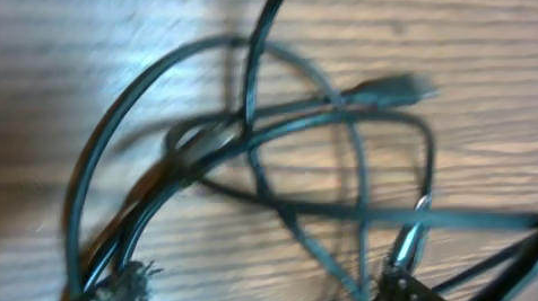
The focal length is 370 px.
[INFO] the small plug seen at (400, 90) sideways correction: 6.6 cm right
[INFO] the small plug seen at (400, 90) distance along gripper axis: 10.9 cm
[INFO] fingers-to-small plug seen at (400, 90) vertical offset, tool frame: 2.0 cm up
